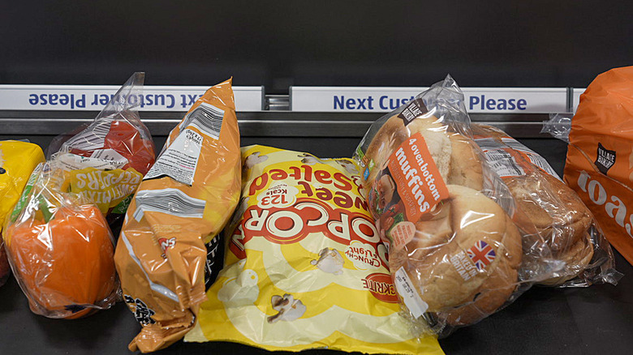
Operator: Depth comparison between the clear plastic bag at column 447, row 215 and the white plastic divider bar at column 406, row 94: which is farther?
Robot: white plastic divider bar
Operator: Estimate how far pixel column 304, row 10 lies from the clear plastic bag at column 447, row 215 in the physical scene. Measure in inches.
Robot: 16.1
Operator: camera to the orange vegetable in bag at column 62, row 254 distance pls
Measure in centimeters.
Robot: 54.3
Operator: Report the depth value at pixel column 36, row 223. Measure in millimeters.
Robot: 561
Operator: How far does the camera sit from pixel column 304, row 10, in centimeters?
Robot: 84.9
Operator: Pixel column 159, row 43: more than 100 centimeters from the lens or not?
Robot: nope
